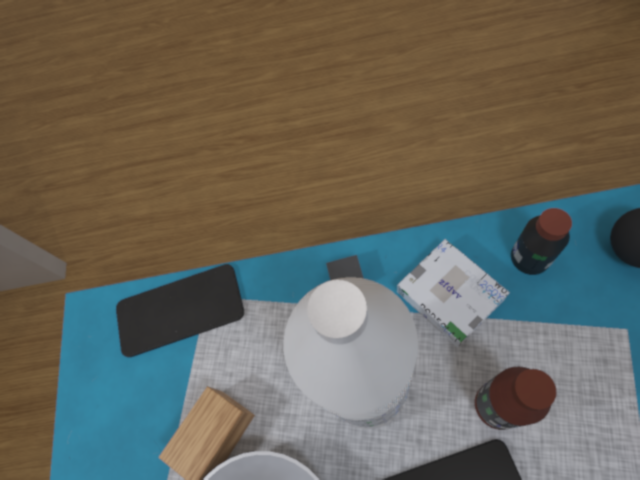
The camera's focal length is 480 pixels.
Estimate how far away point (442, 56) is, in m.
1.694
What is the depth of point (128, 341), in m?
0.573
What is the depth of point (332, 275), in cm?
55.4
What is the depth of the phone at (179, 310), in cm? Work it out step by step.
True size: about 15.4 cm
Edges: (118, 331), (238, 290)
Size in pixels = sqrt((238 - 118)^2 + (331 - 290)^2) = 127 px
Depth = focal length * true size / size in pixels = 480 * 15.4 / 127 = 58.2 cm
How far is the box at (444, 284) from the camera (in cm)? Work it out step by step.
True size: about 9.0 cm
Edges: (421, 262), (483, 320)
Size in pixels = sqrt((483 - 421)^2 + (320 - 262)^2) = 85 px
Depth = focal length * true size / size in pixels = 480 * 9.0 / 85 = 50.8 cm
